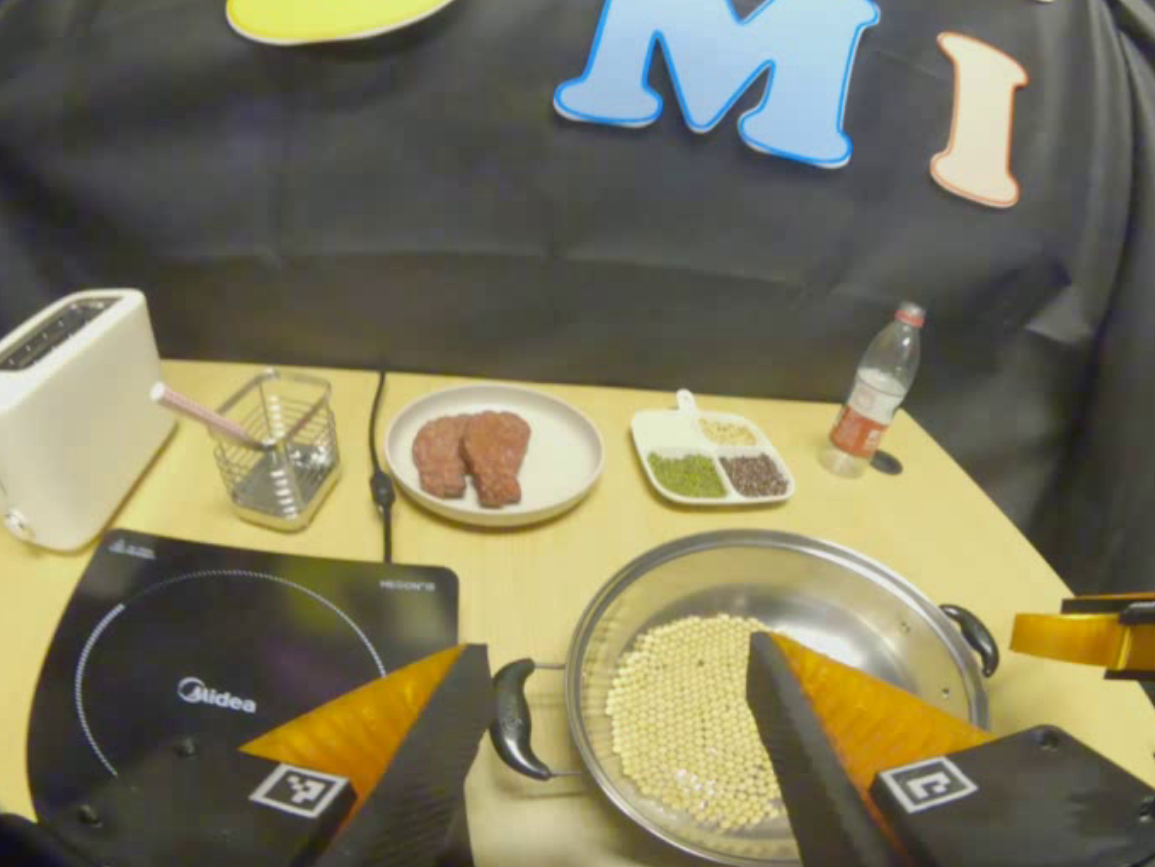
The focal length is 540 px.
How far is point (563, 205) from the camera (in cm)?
55.9
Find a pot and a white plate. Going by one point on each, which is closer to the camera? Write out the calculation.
Pot: pixel (792, 581), depth ≈ 38.9 cm
White plate: pixel (559, 470), depth ≈ 53.3 cm
Compare the depths: 38.9 < 53.3
Answer: pot
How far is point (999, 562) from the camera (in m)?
0.491
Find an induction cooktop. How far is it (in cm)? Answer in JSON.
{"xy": [218, 637], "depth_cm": 24.2}
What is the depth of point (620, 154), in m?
0.532
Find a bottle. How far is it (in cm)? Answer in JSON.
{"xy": [891, 356], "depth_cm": 54.4}
